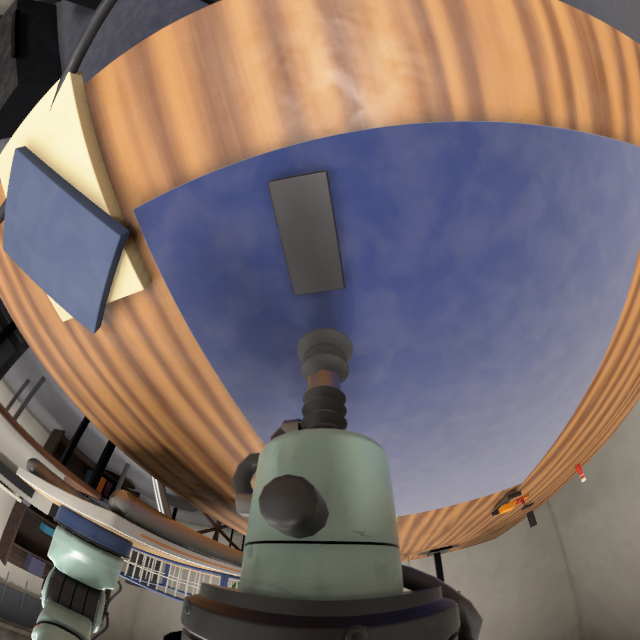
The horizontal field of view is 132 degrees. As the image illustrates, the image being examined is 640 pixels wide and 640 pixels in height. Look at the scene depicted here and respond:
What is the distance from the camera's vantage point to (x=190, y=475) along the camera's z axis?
585 millimetres

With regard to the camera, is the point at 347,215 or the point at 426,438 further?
the point at 426,438

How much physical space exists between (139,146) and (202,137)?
0.072 metres

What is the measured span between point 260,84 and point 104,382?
0.515 meters

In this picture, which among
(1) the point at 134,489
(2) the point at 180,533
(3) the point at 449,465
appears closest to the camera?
(2) the point at 180,533

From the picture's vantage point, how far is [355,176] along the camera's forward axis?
20.8 cm

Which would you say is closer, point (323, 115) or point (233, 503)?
point (323, 115)

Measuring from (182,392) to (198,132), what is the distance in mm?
358

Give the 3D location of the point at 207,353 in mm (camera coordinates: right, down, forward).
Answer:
(-138, 41, 321)

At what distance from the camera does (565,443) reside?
20.85 inches

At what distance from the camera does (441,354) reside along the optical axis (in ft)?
1.028

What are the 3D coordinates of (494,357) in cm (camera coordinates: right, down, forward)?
(23.1, 5.0, 31.6)

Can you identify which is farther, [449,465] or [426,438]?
[449,465]

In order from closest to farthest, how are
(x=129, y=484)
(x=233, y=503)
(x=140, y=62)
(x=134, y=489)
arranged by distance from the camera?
(x=140, y=62), (x=233, y=503), (x=129, y=484), (x=134, y=489)

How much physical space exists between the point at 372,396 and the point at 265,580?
0.332 meters

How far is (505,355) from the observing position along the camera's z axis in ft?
1.032

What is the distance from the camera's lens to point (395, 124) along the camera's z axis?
0.628 feet

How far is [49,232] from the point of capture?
0.653ft

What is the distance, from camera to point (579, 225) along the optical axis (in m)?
0.208

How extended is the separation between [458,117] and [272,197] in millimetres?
184

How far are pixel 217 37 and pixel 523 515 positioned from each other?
219.9cm

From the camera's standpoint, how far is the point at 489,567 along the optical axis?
2225 millimetres

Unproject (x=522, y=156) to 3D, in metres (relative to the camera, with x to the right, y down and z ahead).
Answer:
(0.190, -0.153, 0.180)
